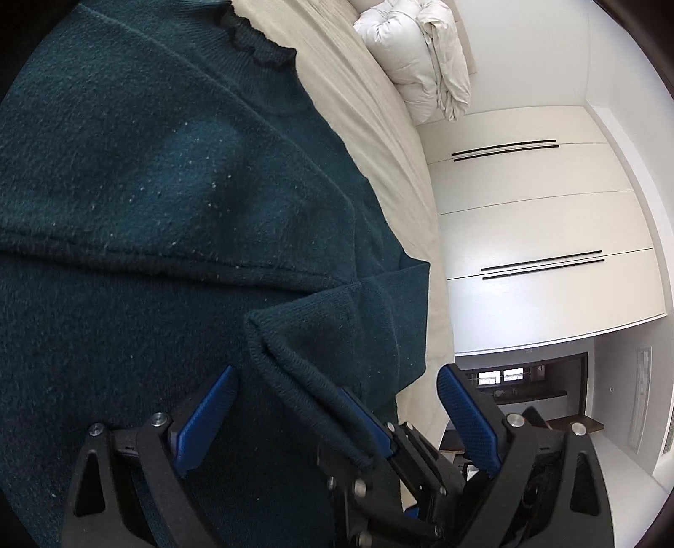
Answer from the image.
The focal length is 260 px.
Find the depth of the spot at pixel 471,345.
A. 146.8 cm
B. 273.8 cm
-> A
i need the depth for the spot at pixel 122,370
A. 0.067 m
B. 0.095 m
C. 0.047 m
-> A
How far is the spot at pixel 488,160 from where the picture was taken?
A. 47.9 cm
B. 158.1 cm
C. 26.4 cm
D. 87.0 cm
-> B
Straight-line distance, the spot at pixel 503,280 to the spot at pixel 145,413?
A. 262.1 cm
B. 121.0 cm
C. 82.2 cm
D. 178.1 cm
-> D
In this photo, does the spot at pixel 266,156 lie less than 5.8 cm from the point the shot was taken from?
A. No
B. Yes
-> A
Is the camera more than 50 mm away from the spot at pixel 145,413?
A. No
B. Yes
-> B
